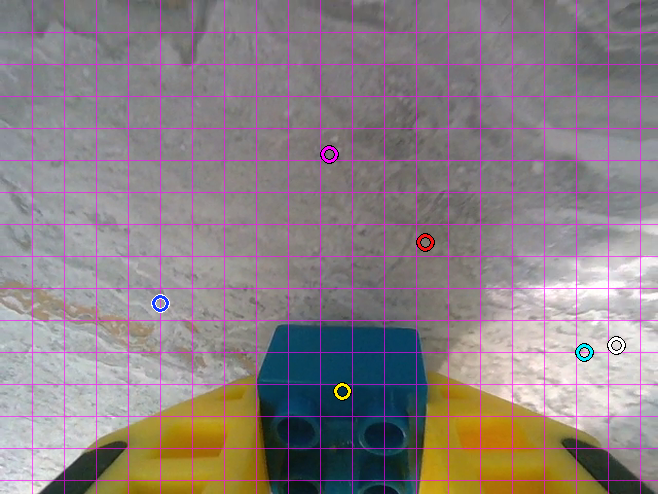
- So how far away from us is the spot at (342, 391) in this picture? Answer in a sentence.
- By my estimate, the spot at (342, 391) is 0.073 m from the camera.
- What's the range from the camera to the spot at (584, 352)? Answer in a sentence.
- The distance between the lens and the spot at (584, 352) is 0.094 m.
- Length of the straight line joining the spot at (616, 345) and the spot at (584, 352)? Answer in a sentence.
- The distance separating the spot at (616, 345) and the spot at (584, 352) is roughly 0.007 m.
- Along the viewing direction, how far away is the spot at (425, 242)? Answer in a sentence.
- Measured from the camera, the spot at (425, 242) is 0.088 m away.
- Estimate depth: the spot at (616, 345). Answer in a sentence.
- The spot at (616, 345) has a depth from the camera of 0.092 m.
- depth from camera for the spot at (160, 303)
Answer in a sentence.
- Measured from the camera, the spot at (160, 303) is 0.102 m away.
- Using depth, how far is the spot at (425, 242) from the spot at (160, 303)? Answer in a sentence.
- The distance separating the spot at (425, 242) and the spot at (160, 303) is roughly 0.067 m.
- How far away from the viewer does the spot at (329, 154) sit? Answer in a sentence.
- The distance between the lens and the spot at (329, 154) is 0.084 m.
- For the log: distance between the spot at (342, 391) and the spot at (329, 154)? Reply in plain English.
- Straight-line distance, the spot at (342, 391) to the spot at (329, 154): 0.047 m.
